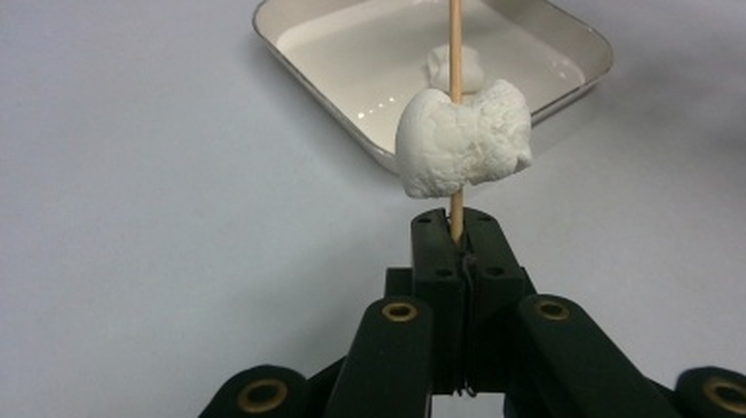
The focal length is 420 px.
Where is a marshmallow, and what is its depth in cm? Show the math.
Position in the image: (464, 142)
Edges: (396, 148), (529, 130)
Size in pixels = √((529 − 396)² + (148 − 130)²) = 134 px
Real size ≈ 3.0 cm
Depth = focal length × real size / size in pixels = 420 × 3.0 / 134 = 9.4 cm
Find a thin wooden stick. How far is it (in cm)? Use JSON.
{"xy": [458, 198], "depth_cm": 10.0}
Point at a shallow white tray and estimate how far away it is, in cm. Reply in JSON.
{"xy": [351, 43], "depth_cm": 23.5}
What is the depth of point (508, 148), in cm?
9.2
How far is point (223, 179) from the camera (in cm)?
18.0
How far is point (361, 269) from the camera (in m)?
0.159
